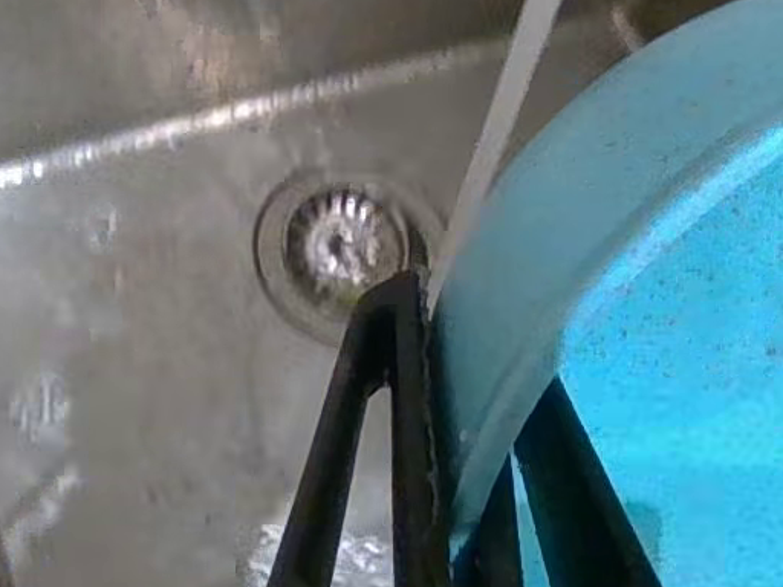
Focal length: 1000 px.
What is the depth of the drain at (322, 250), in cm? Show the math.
Real size ≈ 10.5 cm
Endpoints: (269, 298), (397, 185)
Size in pixels = sqrt((397 - 269)^2 + (298 - 185)^2) = 171 px
Distance from the camera = focal length * real size / size in pixels = 1000 * 10.5 / 171 = 61.4 cm
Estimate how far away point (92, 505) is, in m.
0.509
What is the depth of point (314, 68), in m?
0.577
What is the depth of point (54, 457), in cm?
51.3
